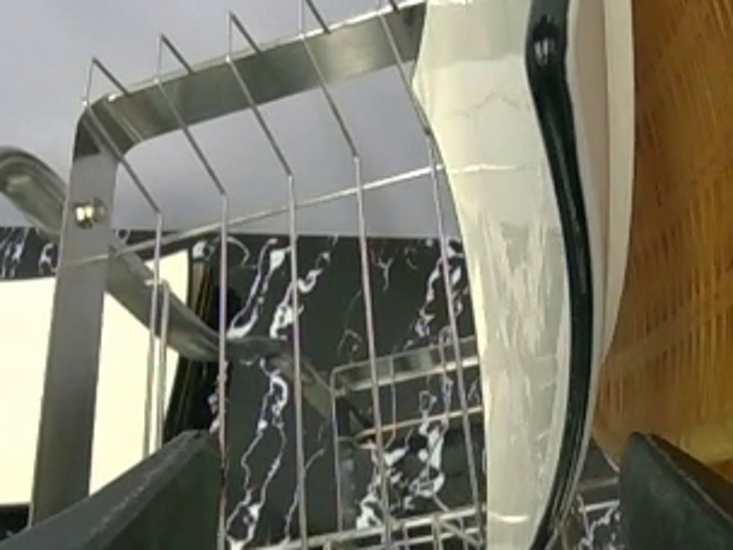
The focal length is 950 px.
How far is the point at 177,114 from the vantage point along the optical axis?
16.02 inches

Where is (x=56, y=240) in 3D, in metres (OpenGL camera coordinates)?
(-0.123, 0.013, -0.386)

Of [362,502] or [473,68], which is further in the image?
[362,502]

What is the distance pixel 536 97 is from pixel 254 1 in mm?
518

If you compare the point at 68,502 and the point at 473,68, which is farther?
the point at 68,502

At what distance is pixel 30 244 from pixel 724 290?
32.51 inches

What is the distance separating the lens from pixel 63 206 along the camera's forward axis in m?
0.37

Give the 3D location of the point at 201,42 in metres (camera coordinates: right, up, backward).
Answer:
(-0.106, 0.151, -0.632)

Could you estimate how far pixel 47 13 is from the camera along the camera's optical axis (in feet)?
2.12

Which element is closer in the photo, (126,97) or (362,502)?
(126,97)

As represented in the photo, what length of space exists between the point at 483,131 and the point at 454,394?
42.8 centimetres

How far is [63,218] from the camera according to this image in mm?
367

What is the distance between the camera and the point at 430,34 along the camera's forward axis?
343 mm

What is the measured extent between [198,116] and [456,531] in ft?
1.13

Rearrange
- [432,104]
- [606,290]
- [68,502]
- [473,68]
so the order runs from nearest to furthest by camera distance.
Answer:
1. [606,290]
2. [473,68]
3. [68,502]
4. [432,104]

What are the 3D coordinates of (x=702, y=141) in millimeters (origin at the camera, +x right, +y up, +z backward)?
(79, 31, -219)

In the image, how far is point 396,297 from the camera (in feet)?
2.48

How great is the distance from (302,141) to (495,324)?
450 mm

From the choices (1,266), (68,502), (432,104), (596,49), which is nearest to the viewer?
(596,49)

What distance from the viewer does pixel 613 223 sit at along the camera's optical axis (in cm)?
12.5

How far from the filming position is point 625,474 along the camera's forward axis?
140 mm

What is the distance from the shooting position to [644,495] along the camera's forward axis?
0.418 feet

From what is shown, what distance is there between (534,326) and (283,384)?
0.54m
